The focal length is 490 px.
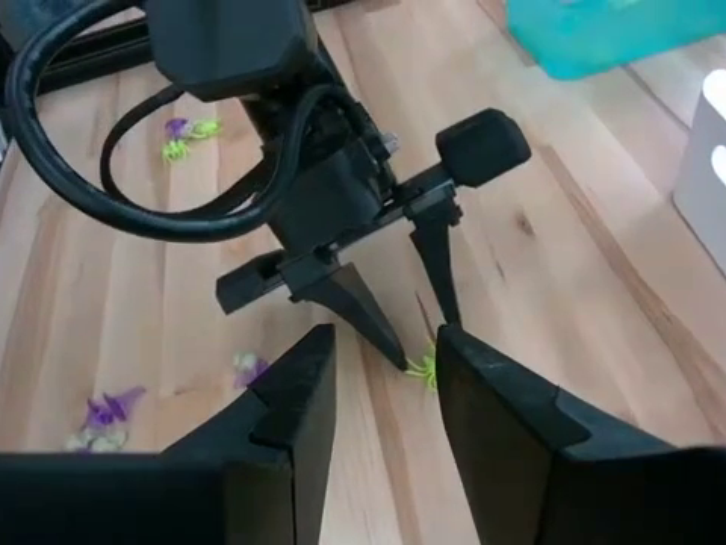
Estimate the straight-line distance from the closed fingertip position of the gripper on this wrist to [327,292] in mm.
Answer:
157

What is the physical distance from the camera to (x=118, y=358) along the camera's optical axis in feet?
1.08

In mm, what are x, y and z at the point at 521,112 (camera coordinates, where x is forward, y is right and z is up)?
(397, 127, 128)

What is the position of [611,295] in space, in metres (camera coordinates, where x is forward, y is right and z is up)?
(0.293, 0.147, -0.014)

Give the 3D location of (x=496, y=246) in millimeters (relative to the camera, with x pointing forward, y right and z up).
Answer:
(328, 88, 18)

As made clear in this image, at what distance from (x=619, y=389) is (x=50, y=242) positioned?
0.43 m

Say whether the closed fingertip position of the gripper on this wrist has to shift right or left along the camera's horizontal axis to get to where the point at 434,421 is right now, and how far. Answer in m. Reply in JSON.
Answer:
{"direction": "right", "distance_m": 0.031}

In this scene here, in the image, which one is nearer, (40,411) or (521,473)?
(521,473)

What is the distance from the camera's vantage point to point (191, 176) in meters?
0.42

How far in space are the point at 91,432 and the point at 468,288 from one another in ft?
0.81

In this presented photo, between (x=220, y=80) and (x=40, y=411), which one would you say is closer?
(x=220, y=80)

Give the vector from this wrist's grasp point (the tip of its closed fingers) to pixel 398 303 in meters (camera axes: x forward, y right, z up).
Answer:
(0.206, 0.015, -0.002)

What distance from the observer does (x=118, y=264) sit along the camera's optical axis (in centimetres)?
37.9

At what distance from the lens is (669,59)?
40.0 centimetres

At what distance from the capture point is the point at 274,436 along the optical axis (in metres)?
0.06

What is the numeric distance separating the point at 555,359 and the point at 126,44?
1.836 feet

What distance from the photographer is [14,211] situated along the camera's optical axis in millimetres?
442

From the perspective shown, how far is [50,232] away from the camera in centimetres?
41.5

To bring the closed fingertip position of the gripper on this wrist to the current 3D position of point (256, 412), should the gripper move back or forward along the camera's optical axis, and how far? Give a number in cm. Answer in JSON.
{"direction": "back", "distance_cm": 4.3}

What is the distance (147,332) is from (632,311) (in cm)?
30.9

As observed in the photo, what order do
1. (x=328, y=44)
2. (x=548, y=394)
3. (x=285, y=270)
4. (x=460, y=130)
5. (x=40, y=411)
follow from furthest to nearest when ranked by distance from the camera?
(x=328, y=44) > (x=40, y=411) > (x=285, y=270) > (x=460, y=130) > (x=548, y=394)

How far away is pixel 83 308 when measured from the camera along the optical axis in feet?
1.18

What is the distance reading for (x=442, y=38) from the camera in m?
0.47

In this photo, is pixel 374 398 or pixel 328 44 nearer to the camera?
pixel 374 398

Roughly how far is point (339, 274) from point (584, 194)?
7.33 inches

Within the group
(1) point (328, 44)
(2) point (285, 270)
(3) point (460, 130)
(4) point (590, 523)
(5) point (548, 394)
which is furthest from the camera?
(1) point (328, 44)

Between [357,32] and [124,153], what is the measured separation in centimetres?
26.6
